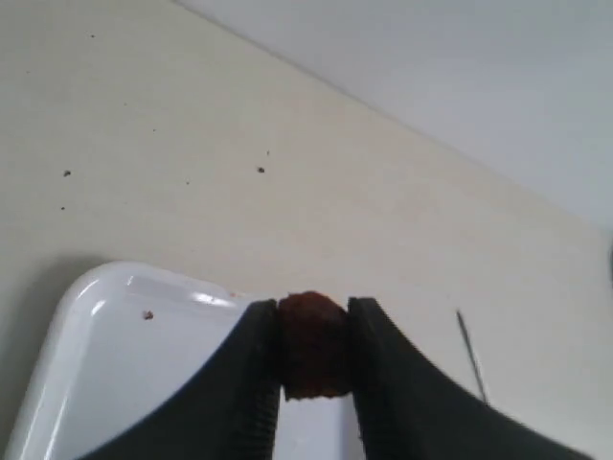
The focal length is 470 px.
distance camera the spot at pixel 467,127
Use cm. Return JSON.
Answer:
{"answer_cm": 48.9}
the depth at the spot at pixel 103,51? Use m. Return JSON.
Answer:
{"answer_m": 0.295}
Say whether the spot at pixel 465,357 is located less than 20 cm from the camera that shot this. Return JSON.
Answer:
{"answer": false}
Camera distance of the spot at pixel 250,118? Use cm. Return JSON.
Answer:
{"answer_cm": 34.7}
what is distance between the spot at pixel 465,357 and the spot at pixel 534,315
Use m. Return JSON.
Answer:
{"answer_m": 0.136}
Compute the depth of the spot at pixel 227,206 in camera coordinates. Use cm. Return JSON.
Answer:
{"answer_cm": 30.5}
